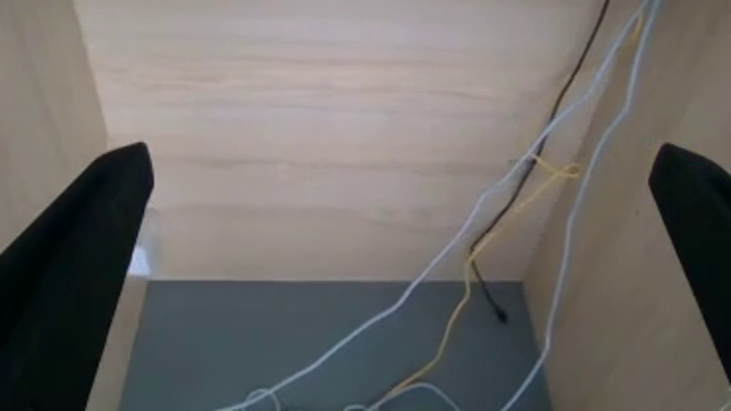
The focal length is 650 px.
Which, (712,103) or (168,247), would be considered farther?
(168,247)

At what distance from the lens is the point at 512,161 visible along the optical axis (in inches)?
45.45

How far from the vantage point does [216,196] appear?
1186mm

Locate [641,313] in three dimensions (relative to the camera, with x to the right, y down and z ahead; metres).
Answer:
(0.403, 0.157, 0.962)

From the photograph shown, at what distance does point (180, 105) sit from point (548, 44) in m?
0.573

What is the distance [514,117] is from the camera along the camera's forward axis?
3.561 ft

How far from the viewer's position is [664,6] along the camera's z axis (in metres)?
0.884

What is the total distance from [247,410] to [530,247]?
0.631 meters

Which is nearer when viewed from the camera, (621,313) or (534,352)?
(621,313)

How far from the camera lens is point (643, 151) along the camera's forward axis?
95.0cm

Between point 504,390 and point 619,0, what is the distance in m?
0.736

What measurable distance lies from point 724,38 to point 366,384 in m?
0.838

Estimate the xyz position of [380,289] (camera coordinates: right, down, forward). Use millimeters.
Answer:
(34, 176, 1383)

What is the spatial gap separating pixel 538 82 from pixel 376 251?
0.477 metres

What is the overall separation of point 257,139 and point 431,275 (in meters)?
0.504

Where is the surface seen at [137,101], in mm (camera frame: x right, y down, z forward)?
(-353, -161, 1020)

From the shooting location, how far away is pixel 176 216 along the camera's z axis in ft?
3.991

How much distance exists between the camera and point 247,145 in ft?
3.612

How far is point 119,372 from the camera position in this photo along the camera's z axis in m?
1.196

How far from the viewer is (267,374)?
1.261 metres

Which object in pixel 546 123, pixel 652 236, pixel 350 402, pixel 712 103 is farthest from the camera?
pixel 350 402

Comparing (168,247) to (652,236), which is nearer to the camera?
(652,236)

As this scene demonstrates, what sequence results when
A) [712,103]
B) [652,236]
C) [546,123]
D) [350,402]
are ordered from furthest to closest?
[350,402]
[546,123]
[652,236]
[712,103]
